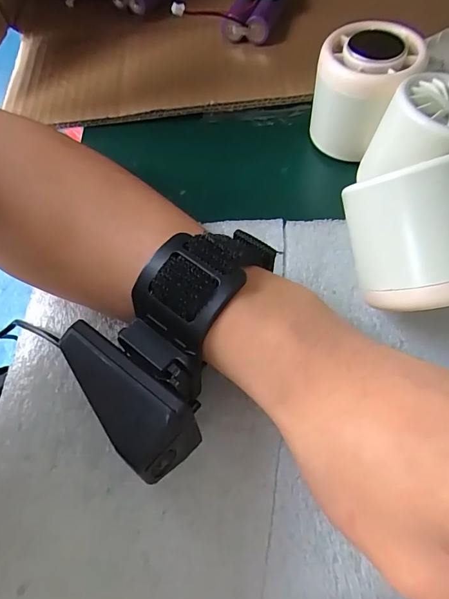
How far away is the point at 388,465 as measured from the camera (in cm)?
10.8

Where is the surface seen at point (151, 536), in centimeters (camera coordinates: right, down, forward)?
(-3.0, 9.6, 16.1)

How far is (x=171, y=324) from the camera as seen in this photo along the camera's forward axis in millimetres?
151

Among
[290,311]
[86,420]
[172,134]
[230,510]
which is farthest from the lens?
[172,134]

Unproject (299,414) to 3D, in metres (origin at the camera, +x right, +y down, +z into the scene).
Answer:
(0.024, 0.037, 0.126)

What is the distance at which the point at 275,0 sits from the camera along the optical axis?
0.285 metres

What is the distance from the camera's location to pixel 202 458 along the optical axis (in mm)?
174

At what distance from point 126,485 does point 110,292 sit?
8.3 centimetres

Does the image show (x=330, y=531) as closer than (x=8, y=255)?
Yes

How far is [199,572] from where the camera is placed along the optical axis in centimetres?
15.3

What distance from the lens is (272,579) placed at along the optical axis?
15.2 cm

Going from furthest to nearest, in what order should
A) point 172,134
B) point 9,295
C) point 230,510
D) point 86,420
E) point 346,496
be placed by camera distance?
point 9,295 → point 172,134 → point 86,420 → point 230,510 → point 346,496

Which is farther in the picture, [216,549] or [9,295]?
[9,295]

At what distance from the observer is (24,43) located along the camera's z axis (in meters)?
0.318

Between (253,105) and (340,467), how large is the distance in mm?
239

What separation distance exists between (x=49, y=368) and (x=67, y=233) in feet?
0.233

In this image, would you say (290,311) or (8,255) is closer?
(290,311)

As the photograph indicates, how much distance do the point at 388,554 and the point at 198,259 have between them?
10.7cm

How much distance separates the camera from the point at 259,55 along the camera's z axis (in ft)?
0.937

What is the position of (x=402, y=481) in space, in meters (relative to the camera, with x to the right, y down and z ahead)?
(0.047, 0.048, 0.104)

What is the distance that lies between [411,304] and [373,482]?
75mm

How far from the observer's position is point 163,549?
0.520 ft

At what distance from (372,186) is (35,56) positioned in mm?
295
